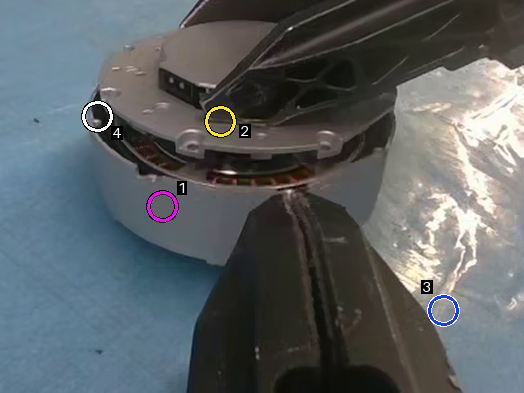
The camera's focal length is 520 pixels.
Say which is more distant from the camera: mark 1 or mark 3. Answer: Mark 3
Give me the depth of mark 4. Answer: Approximately 0.142 m
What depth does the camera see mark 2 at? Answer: Approximately 0.127 m
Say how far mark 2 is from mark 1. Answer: Approximately 0.026 m
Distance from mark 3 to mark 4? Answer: Approximately 0.118 m
